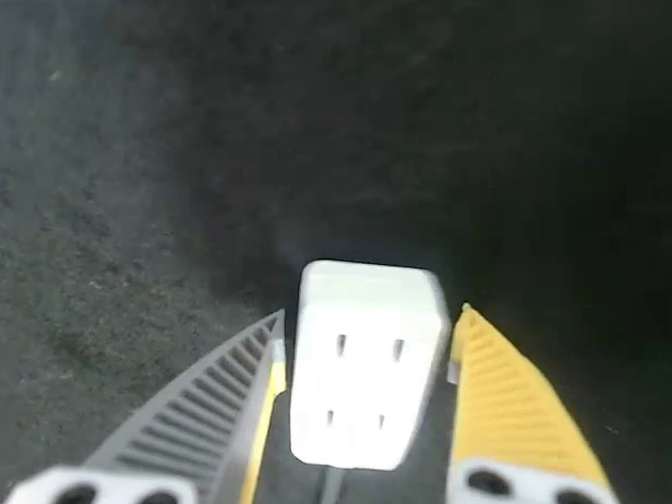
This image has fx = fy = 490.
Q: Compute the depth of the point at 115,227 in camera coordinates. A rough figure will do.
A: 5 in
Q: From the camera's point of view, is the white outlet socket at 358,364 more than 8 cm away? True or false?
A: true
